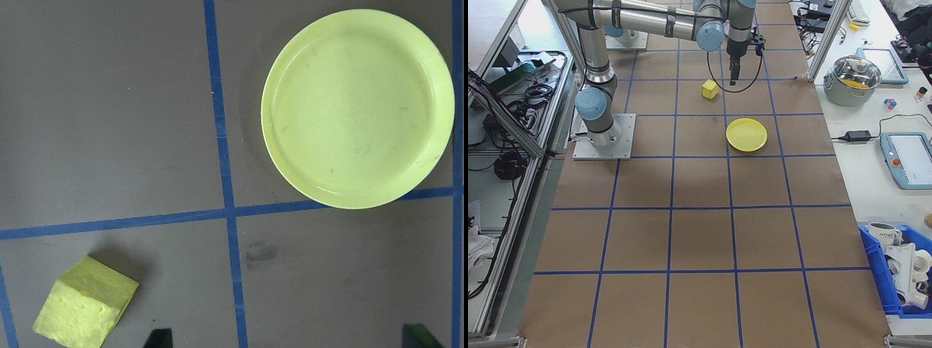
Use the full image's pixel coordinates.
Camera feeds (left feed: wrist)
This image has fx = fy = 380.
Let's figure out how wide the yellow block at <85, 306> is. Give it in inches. ~2.5 inches
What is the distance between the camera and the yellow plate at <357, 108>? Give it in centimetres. ~36.7 centimetres
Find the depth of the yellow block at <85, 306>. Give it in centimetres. ~33.1 centimetres
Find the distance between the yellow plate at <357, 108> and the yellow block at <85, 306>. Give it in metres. ~0.313 metres
